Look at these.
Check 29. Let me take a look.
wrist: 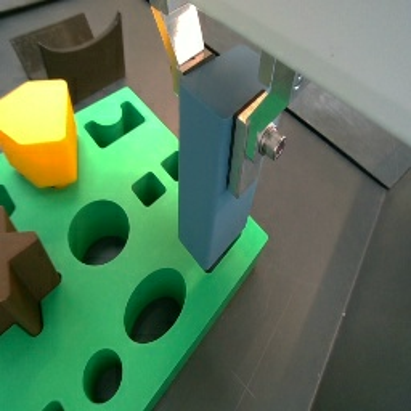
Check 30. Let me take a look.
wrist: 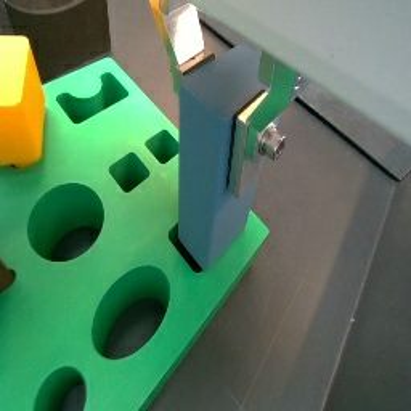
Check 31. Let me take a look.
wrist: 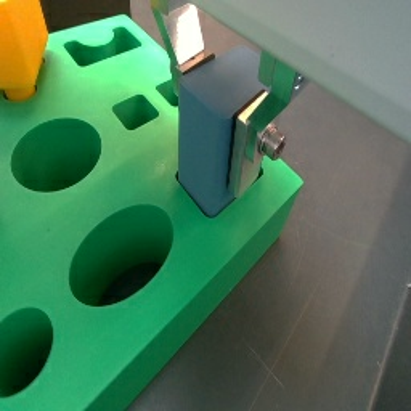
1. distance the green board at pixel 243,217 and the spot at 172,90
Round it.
12 cm
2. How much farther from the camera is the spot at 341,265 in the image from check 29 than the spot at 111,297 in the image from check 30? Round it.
13 cm
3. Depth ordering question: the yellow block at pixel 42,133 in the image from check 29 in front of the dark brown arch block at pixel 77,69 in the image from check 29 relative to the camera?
yes
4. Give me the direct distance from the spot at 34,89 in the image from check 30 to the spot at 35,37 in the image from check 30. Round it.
14 cm
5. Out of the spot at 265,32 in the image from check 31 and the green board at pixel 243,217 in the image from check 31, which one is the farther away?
the green board at pixel 243,217 in the image from check 31
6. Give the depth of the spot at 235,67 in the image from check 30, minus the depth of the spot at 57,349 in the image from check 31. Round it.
2 cm
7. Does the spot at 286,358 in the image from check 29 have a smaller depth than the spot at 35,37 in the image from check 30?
yes
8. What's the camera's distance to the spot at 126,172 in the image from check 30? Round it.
24 cm
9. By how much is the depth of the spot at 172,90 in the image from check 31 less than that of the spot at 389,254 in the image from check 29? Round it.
5 cm
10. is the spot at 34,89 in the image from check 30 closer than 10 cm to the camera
no
